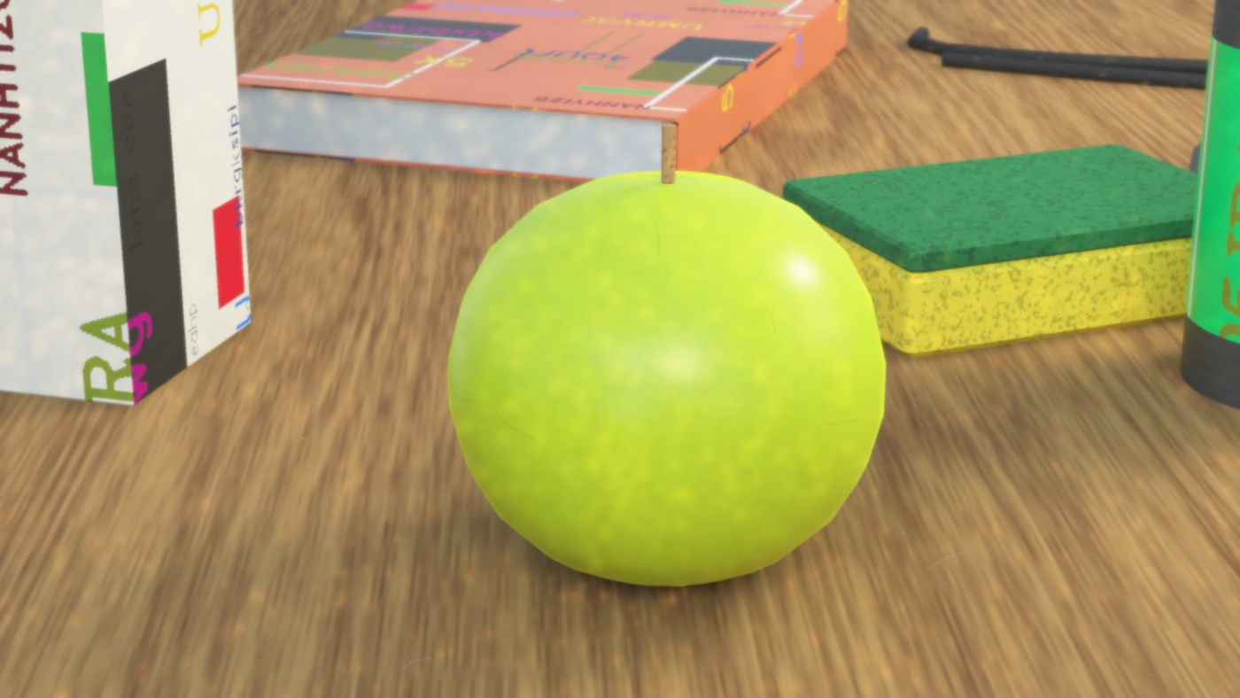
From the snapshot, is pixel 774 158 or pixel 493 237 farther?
pixel 774 158

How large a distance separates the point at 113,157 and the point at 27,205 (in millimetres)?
25

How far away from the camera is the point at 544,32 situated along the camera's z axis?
75.3cm

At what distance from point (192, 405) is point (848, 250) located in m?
0.160

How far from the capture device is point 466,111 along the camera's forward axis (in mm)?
655

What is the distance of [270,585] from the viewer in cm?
38.6

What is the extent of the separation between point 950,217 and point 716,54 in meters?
0.220

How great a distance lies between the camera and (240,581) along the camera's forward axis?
1.271ft

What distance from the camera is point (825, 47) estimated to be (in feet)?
2.628

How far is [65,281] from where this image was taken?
18.24 inches

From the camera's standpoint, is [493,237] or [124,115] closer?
[124,115]

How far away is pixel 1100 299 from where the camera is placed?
1.686 ft

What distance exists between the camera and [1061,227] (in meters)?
0.507

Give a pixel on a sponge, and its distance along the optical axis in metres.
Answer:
[1011,244], 0.499 metres

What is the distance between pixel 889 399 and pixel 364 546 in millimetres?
132

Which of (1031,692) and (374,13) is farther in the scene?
(374,13)

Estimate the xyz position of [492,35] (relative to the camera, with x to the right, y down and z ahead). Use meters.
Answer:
(-0.044, -0.109, 0.747)

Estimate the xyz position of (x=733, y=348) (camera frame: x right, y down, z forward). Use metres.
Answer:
(0.018, 0.000, 0.348)
